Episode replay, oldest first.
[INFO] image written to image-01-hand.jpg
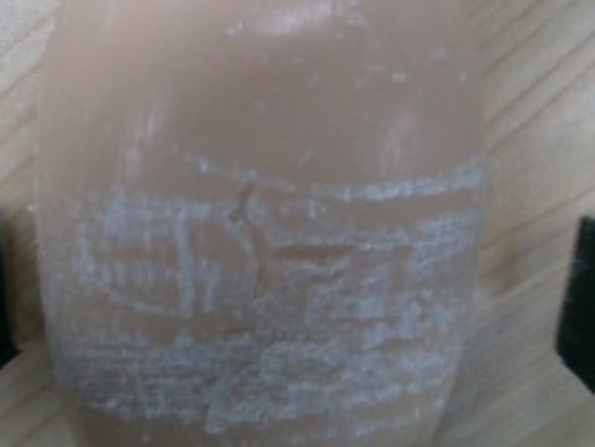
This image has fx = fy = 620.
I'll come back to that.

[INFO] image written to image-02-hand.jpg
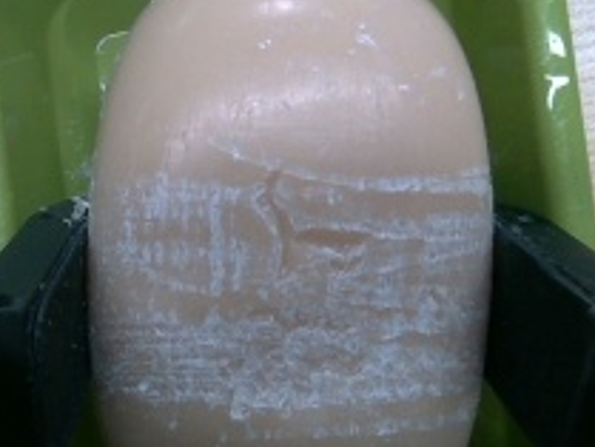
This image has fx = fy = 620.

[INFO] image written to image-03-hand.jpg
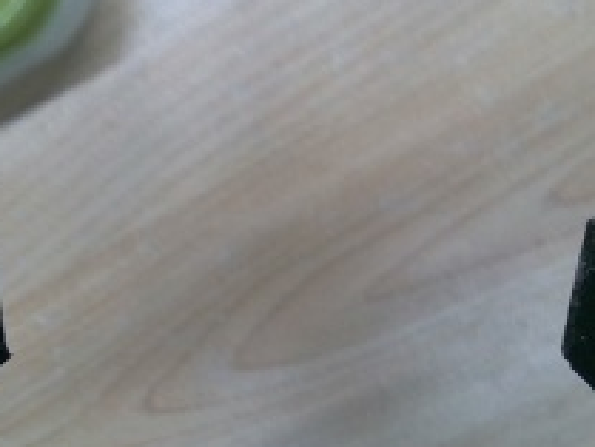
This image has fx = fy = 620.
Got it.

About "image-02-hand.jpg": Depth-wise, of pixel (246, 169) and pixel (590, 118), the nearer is pixel (246, 169).
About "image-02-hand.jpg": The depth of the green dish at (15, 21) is 3.9in.
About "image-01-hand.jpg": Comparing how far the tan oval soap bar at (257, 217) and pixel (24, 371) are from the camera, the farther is pixel (24, 371).
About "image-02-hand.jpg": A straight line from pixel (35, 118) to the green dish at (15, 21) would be 0.6in long.
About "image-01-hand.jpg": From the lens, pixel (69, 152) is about 2.4in away.
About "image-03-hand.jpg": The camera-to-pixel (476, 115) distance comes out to 6.0in.
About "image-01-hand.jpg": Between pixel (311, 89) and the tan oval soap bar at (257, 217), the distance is 0.6in.
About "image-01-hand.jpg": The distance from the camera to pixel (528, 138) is 4.0in.
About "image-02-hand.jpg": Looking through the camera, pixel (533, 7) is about 3.8in away.
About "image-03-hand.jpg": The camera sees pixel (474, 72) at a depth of 5.9in.
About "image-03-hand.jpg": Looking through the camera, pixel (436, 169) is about 6.1in away.
